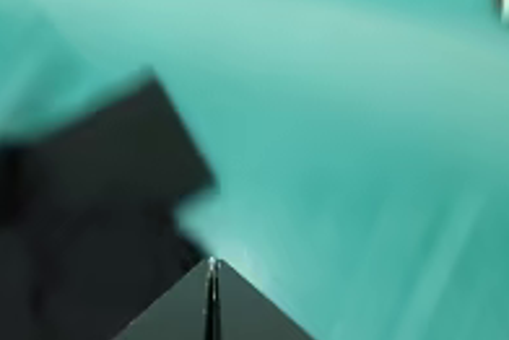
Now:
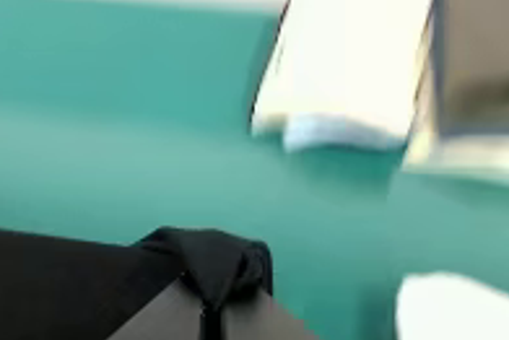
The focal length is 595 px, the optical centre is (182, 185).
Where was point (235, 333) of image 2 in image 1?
on the gripper
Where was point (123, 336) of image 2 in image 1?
on the gripper
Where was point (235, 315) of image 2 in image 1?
on the gripper
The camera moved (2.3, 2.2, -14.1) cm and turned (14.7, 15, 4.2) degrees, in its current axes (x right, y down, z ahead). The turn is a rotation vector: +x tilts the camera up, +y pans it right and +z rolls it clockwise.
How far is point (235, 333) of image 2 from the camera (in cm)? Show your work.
In image 1: it moves with the camera, so can't triangulate
Depth by eye ≈ 12.0 cm
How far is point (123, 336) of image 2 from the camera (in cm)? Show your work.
In image 1: it moves with the camera, so can't triangulate
Depth by eye ≈ 11.7 cm
